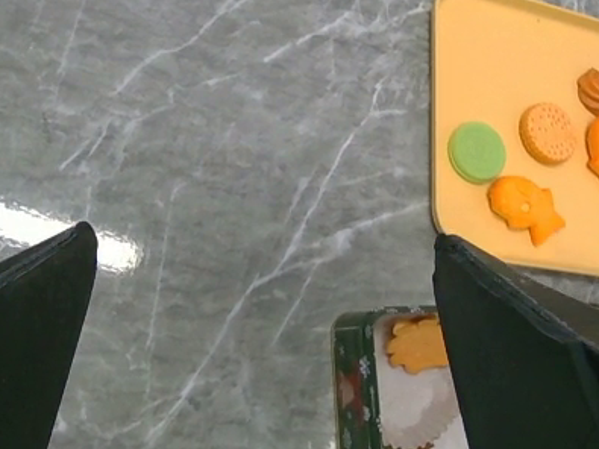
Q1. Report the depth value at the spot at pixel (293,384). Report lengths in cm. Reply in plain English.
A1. From the lens, the spot at pixel (293,384) is about 36.4 cm away.

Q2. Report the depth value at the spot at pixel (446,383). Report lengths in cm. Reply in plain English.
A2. From the lens, the spot at pixel (446,383) is about 37.9 cm away.

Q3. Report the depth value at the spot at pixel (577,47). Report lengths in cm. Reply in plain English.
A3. From the lens, the spot at pixel (577,47) is about 49.7 cm away.

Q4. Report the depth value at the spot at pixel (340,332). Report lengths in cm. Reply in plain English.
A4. From the lens, the spot at pixel (340,332) is about 36.4 cm away.

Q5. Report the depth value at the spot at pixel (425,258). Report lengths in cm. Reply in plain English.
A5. From the lens, the spot at pixel (425,258) is about 41.0 cm away.

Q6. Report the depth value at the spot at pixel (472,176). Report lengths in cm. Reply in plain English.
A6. From the lens, the spot at pixel (472,176) is about 42.5 cm away.

